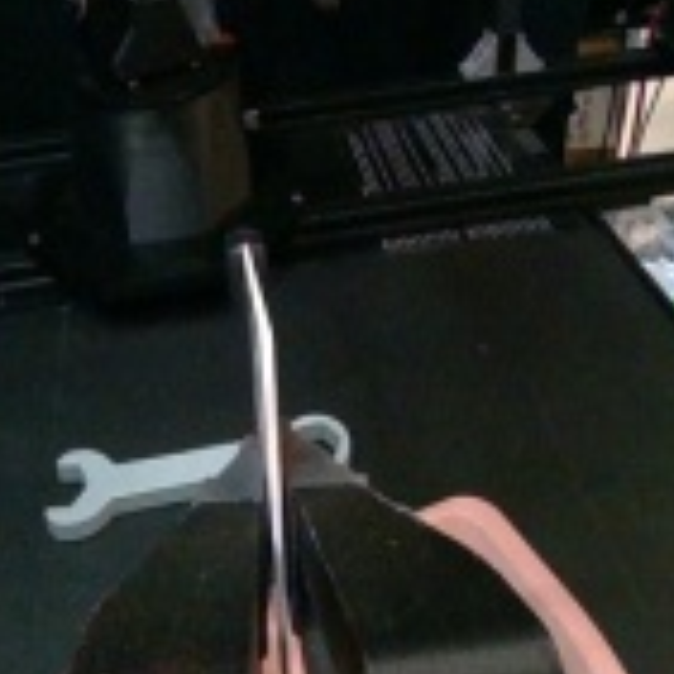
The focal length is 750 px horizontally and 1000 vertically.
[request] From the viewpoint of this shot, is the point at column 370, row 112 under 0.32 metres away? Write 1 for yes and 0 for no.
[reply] 0
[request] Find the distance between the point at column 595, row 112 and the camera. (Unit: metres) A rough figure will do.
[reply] About 0.82 metres.
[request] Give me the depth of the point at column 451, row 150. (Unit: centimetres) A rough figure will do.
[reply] About 70 centimetres.
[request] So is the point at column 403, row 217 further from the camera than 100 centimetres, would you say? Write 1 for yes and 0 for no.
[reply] 0
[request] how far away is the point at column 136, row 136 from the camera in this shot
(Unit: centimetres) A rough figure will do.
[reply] About 51 centimetres.
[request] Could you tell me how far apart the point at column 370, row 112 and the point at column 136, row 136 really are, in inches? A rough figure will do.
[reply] About 12 inches.
